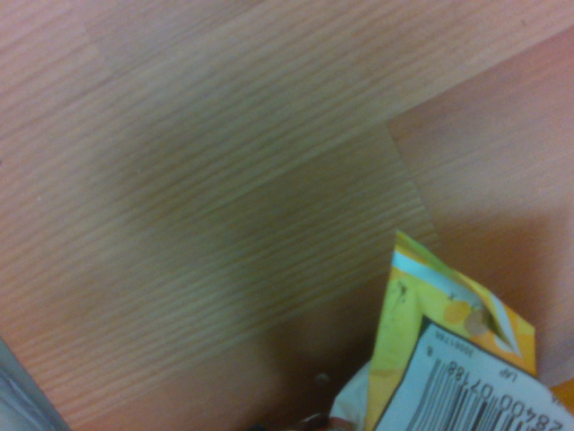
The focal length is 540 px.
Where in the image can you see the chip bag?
(448, 360)

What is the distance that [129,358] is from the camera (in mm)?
187

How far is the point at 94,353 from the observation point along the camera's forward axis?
186mm

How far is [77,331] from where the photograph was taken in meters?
0.18
